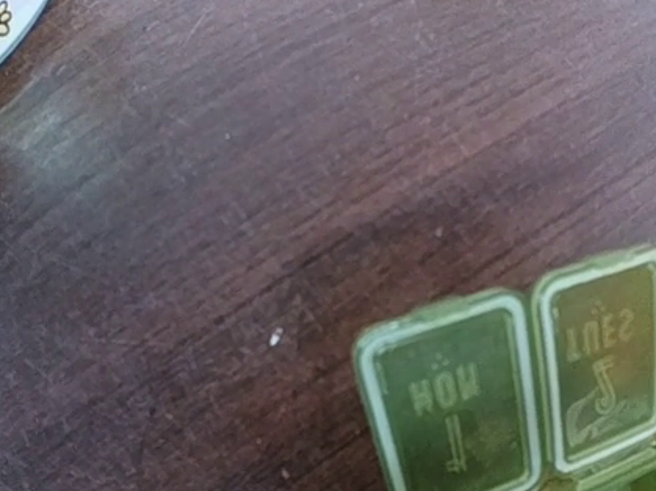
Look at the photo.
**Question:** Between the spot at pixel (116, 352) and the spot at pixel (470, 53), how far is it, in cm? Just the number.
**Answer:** 11.2

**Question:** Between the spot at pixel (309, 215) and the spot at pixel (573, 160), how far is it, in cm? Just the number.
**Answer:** 6.7

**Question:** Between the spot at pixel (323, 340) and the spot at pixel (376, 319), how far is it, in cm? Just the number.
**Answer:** 1.2

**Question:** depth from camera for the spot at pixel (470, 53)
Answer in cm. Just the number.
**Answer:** 12.9

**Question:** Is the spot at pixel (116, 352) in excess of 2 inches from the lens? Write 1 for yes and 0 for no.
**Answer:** 1

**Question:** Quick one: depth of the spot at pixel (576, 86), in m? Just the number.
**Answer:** 0.127

